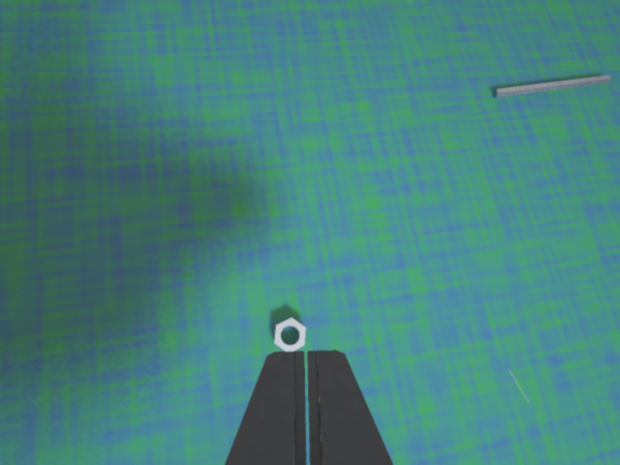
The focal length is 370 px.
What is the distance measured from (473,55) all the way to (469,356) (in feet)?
0.568

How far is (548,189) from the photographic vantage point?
0.670 ft

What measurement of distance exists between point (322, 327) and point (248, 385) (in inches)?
1.57

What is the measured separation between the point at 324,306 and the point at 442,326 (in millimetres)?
57

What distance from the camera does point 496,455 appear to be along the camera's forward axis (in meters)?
0.164

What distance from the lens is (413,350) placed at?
0.171 m

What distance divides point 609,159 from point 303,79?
0.183 metres

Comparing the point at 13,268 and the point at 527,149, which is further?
the point at 527,149

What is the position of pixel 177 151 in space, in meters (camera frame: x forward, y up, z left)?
(0.183, 0.040, 0.065)

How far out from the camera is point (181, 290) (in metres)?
0.166

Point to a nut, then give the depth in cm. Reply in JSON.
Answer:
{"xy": [299, 339], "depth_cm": 16.0}

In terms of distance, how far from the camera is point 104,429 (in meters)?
0.148

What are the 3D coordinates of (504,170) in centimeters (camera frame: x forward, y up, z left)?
(20.4, 3.4, -10.7)

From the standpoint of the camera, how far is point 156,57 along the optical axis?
195mm

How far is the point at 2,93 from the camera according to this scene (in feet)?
0.589

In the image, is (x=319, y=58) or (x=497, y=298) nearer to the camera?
(x=497, y=298)

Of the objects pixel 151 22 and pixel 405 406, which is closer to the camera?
pixel 405 406

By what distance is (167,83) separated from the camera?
0.192 meters
